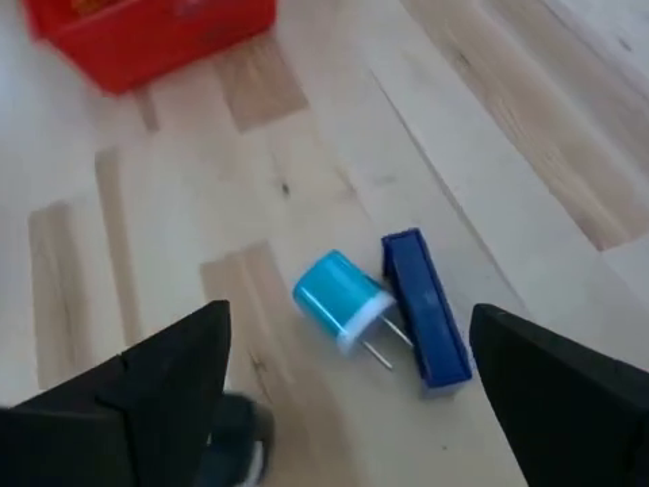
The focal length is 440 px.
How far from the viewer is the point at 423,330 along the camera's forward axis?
0.534ft

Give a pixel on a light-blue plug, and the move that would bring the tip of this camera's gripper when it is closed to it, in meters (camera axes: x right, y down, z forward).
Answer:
(338, 300), offset (-0.002, 0.003, 0.065)

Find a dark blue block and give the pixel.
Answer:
[427,325]

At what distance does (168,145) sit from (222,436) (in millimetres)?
179

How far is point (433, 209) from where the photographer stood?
223 mm

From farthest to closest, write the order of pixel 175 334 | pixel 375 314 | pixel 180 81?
pixel 180 81, pixel 375 314, pixel 175 334

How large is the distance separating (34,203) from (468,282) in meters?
0.245

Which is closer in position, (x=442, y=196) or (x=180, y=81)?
(x=442, y=196)

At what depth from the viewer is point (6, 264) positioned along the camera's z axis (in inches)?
9.22

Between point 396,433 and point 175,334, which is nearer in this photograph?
point 175,334

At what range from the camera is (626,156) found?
226mm

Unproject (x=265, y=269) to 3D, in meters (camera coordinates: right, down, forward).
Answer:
(-0.029, 0.013, 0.217)

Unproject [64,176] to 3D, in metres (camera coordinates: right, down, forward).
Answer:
(-0.156, -0.040, 0.259)

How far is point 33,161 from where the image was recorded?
10.51 inches

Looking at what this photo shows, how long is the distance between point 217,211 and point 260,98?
0.271 ft

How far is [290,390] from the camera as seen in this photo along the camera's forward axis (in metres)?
0.190

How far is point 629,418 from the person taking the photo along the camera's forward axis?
0.061 m

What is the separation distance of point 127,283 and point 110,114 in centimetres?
12.4

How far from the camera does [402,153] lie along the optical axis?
24.1 cm
